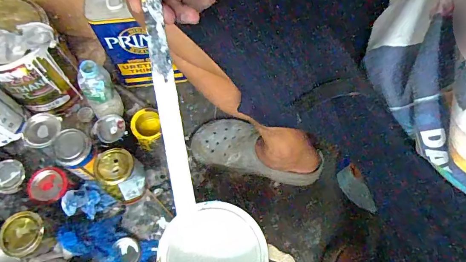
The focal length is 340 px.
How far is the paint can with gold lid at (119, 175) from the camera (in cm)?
67.4
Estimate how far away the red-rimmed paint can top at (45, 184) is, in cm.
66.5
